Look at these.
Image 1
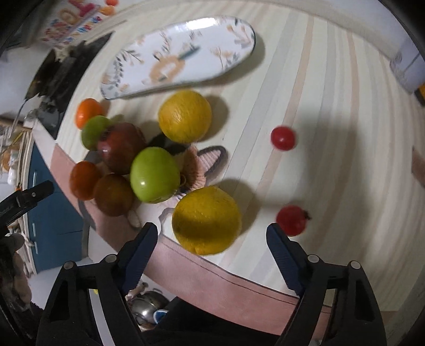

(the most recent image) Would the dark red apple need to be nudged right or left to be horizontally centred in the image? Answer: Right.
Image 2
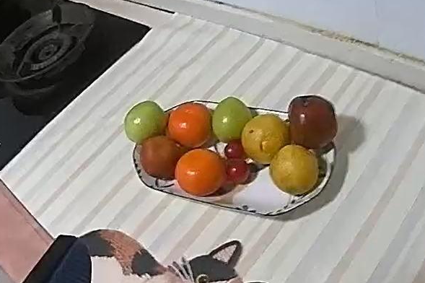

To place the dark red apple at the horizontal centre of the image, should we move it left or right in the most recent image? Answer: Left.
